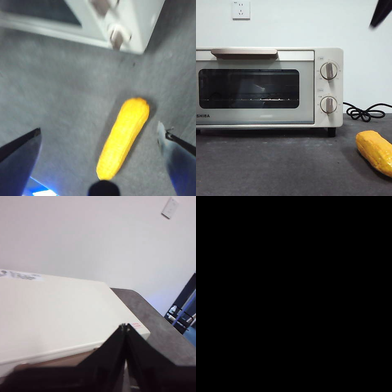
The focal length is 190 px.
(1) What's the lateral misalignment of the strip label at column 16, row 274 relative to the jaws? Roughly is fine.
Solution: Left: 20 centimetres
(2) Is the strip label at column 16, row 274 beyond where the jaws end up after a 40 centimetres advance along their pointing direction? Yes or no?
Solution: No
